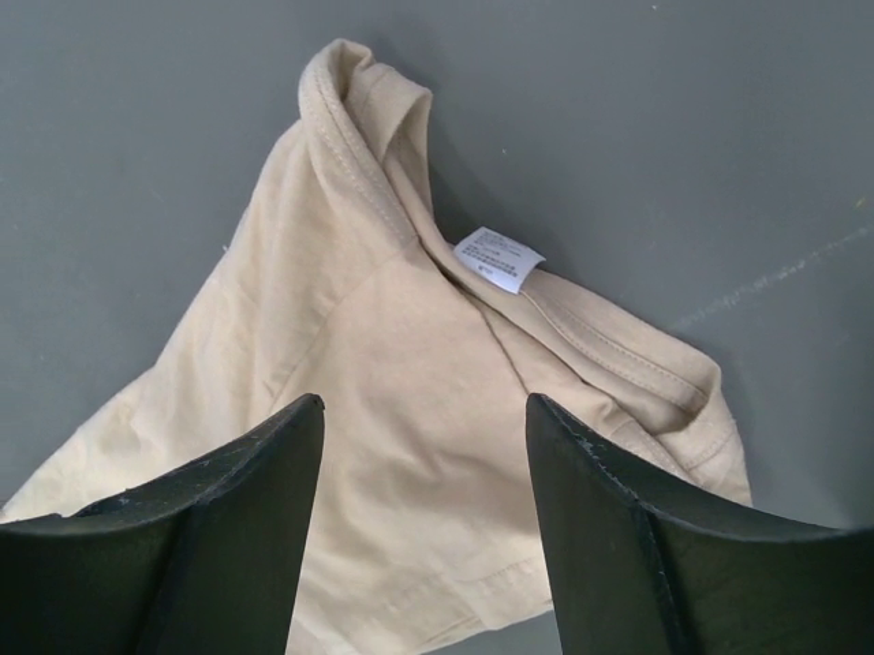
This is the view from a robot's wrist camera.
How far do the fingertips need to slide left or right to match up with the shirt @ [411, 314]? No need to be exact.
left by 6 millimeters
In this picture, the white label @ [496, 259] is left of the gripper or right?
right
Along the approach axis only, how far from the fingertips to the shirt @ [411, 314]? No need to be exact.
68 millimeters
